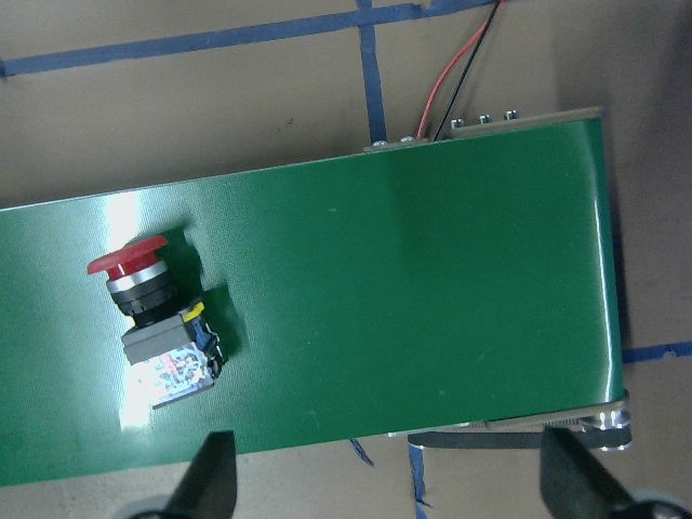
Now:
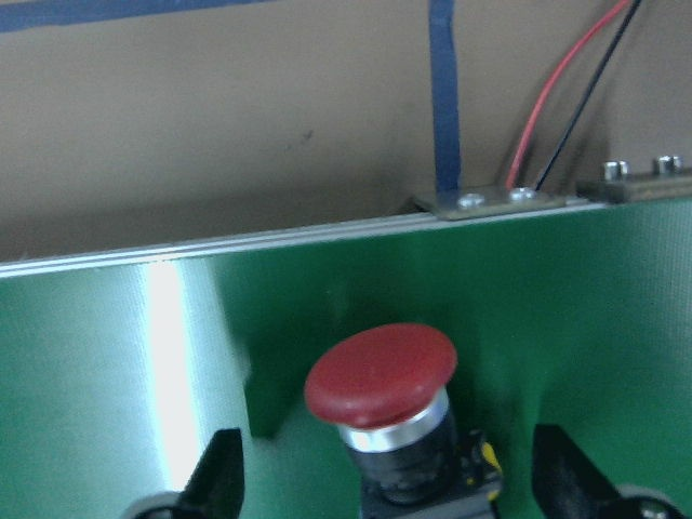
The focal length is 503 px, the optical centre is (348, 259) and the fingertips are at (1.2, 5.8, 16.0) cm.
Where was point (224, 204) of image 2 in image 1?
[239, 168]
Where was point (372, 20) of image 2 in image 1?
[326, 51]
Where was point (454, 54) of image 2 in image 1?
[377, 70]
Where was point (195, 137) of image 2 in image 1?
[219, 126]
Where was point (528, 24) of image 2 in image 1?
[421, 50]
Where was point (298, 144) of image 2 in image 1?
[284, 128]
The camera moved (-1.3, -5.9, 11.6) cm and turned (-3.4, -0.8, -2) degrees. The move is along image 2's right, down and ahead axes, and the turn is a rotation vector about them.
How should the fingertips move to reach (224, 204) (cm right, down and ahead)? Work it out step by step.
Match in image 1: (239, 168)
Lens distortion: small
Corrected for the turn = (239, 168) rotated by (3.4, 0.8, 2) degrees = (249, 133)
Parallax in y = 133 - 204 = -71 px
Pixels from centre = 133 - 259 = -126 px
Depth = (focal length * move down - pixels from centre * move ahead) / parallax = (503 * (-5.9) - (-126) * 11.6) / (-71) = (-2967.7 - (-1461.6)) / (-71) = -1506.1 / (-71) = 21.2 cm
Right of the camera = (x - centre x) * depth / focal length = (224 - 348) * 21.2 / 503 = -5.2 cm
Down from the camera = (y - centre y) * depth / focal length = (204 - 259) * 21.2 / 503 = -2.3 cm
Offset = (right, down, depth) - fingertips = (-5.2, -2.3, 21.2) - (1.2, 5.8, 16.0) = (-6.4, -8.1, 5.2) cm
Between the fingers? no
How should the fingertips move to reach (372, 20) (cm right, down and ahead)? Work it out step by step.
Match in image 1: (326, 51)
Lens distortion: small
Corrected for the turn = (326, 51) rotated by (3.4, 0.8, 2) degrees = (341, 15)
Parallax in x = 341 - 372 = -31 px
Pixels from centre = 341 - 348 = -7 px
Depth = (focal length * move right - pixels from centre * move ahead) / parallax = (503 * (-1.3) - (-7) * 11.6) / (-31) = (-653.9 - (-81.2)) / (-31) = -572.7 / (-31) = 18.5 cm
Right of the camera = (x - centre x) * depth / focal length = (372 - 348) * 18.5 / 503 = 0.9 cm
Down from the camera = (y - centre y) * depth / focal length = (20 - 259) * 18.5 / 503 = -8.8 cm
Offset = (right, down, depth) - fingertips = (0.9, -8.8, 18.5) - (1.2, 5.8, 16.0) = (-0.3, -14.6, 2.5) cm
Between the fingers? no
